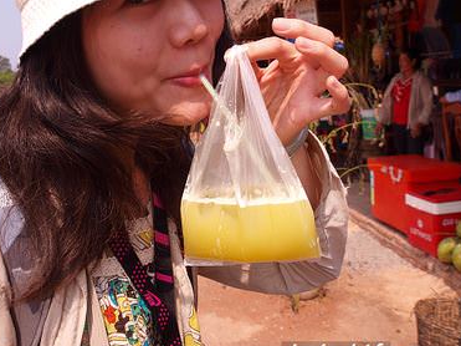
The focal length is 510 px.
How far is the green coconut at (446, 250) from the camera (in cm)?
414.5
